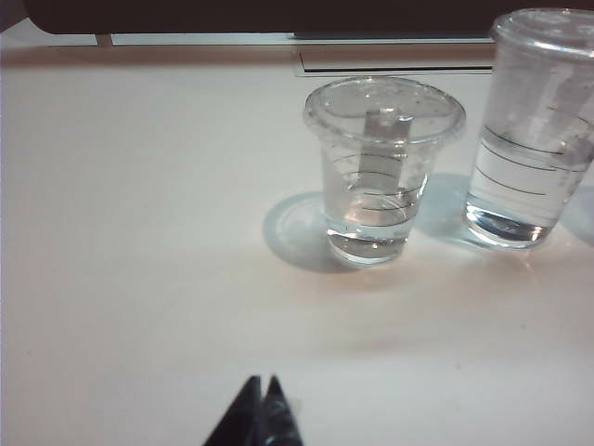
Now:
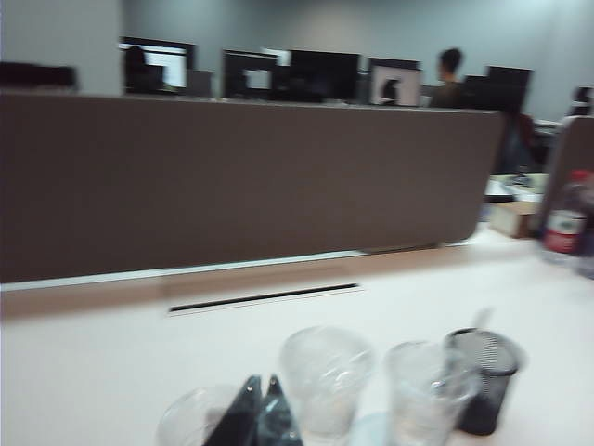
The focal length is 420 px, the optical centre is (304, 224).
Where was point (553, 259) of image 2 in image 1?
out of view
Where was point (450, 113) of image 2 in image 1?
out of view
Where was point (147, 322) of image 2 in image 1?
[277, 80]
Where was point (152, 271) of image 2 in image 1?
[282, 39]
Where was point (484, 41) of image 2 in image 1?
out of view
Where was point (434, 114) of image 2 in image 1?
out of view
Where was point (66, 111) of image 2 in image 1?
out of view
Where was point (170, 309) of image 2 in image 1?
[303, 71]
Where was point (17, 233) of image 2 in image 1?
out of view
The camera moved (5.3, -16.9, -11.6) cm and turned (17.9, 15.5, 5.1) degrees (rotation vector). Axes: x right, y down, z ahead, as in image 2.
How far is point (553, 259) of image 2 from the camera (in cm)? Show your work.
Match in image 1: out of view, so can't triangulate
Estimated depth: about 103.8 cm
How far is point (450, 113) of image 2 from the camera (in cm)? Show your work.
Match in image 1: out of view, so can't triangulate
Estimated depth: about 92.1 cm
